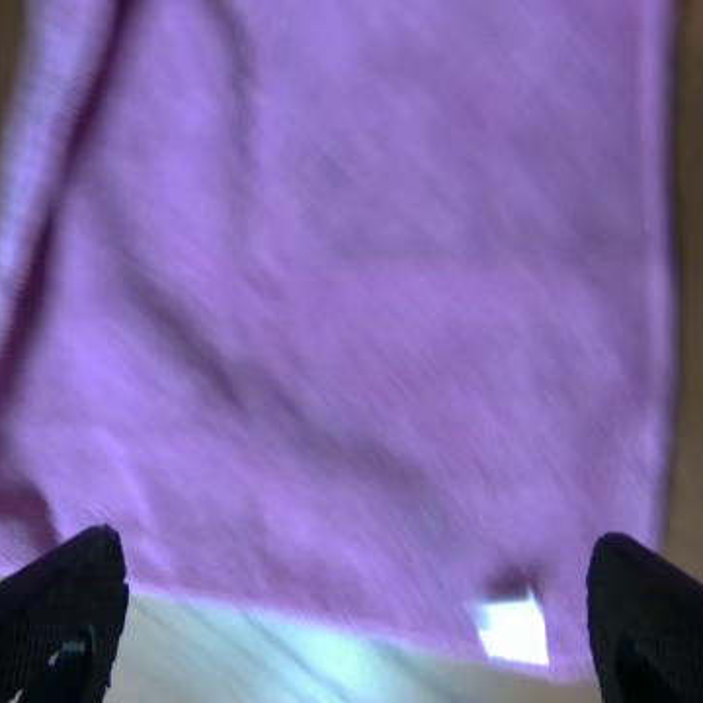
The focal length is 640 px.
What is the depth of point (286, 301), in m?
0.24
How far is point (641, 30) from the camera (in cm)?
20.2
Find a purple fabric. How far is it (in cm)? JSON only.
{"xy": [321, 373], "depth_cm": 23.8}
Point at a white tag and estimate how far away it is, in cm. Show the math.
Position in the image: (510, 618)
Endpoints: (482, 639), (543, 627)
Span in pixels = √((543 − 482)² + (639 − 627)²) = 62 px
Physical span ≈ 2.1 cm
Distance = focal length × physical span / span in pixels = 640 × 2.1 / 62 = 21.7 cm
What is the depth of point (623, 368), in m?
0.20
